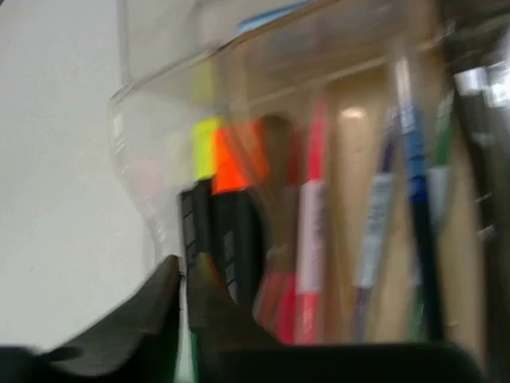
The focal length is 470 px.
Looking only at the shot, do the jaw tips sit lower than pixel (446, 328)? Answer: No.
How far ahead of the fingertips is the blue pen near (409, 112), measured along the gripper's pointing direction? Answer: About 0.076 m.
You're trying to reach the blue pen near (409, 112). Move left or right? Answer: Right.
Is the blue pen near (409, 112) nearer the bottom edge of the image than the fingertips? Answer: No.
